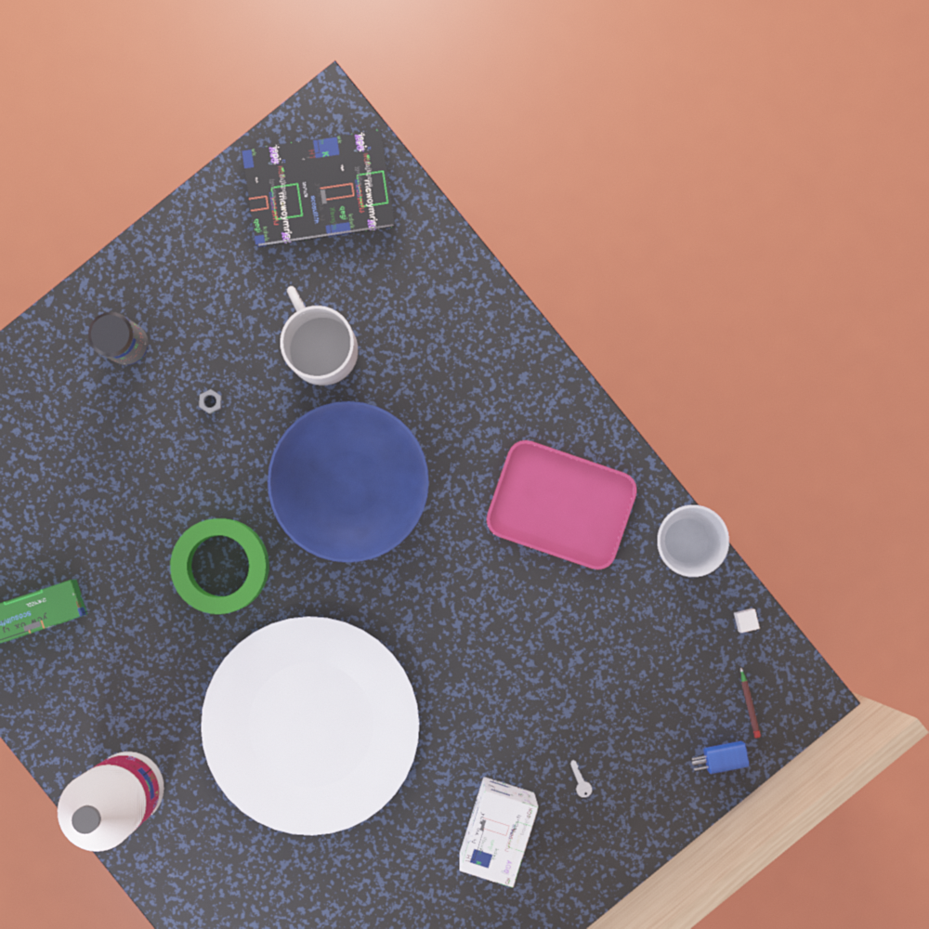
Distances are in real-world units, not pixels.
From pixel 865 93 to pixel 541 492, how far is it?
1023mm

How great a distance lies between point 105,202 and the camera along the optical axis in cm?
336.5

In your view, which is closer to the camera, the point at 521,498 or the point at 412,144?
the point at 521,498

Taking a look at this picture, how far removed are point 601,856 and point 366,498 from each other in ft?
1.725

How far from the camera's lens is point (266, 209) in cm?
271.3

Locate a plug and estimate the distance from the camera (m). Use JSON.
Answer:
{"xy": [724, 757], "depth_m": 2.681}

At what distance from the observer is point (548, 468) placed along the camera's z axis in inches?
107.34

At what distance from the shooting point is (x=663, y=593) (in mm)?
2725

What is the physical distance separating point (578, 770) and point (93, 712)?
23.64 inches

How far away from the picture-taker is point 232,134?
3369 millimetres

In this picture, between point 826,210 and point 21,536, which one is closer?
point 21,536

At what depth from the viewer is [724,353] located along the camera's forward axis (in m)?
3.360

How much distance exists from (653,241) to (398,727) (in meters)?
1.004

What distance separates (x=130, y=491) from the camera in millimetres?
2728

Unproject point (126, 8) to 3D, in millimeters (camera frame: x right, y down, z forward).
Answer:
(-515, -695, 3375)

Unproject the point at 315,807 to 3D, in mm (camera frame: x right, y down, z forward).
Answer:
(-182, 420, 2705)

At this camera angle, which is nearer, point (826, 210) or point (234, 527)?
point (234, 527)

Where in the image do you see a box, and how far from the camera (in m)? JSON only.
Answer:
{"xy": [498, 831], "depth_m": 2.572}

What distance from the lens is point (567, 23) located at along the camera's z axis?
132.88 inches
